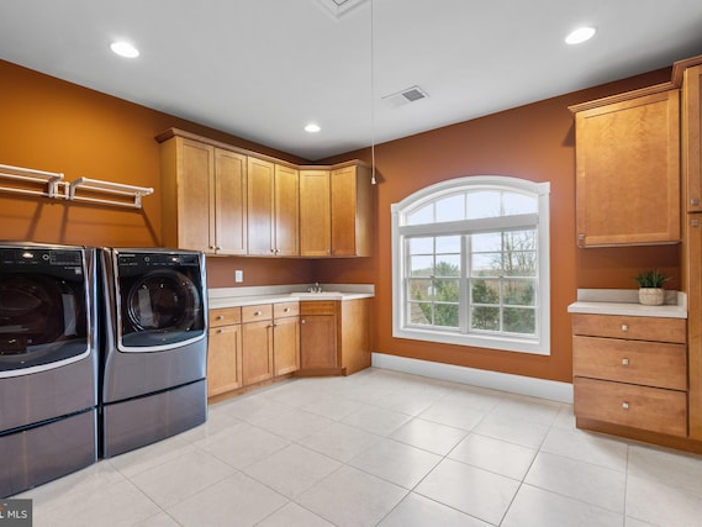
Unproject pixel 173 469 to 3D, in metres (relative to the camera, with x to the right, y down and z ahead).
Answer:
(-1.10, 1.28, 2.24)

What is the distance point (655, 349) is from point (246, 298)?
3.60m

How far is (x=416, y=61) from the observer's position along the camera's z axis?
2740 mm

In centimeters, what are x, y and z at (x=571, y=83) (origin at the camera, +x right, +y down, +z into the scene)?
(184, -150, 310)

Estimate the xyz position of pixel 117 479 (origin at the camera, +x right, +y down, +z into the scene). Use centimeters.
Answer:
(-138, 128, 213)

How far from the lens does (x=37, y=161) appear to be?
2.67m

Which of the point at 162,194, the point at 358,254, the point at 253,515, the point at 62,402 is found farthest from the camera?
the point at 358,254

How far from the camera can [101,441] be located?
2.36 meters

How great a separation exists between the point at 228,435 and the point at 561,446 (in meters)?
2.35

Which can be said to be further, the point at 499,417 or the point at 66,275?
the point at 499,417

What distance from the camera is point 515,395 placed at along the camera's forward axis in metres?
3.50

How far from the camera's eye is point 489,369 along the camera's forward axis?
12.2ft

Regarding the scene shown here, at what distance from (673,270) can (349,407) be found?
2.76 metres

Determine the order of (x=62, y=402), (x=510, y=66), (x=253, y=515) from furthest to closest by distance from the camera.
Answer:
1. (x=510, y=66)
2. (x=62, y=402)
3. (x=253, y=515)

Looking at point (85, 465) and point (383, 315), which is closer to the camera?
point (85, 465)

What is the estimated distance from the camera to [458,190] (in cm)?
396

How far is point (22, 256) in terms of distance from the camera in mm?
2030

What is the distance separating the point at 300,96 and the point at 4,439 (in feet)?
10.3

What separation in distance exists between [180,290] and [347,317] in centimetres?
190

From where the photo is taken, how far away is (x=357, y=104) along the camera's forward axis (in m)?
3.44

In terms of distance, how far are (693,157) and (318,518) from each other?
3.10 meters

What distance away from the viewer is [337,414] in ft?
10.1

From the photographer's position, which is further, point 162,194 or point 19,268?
point 162,194
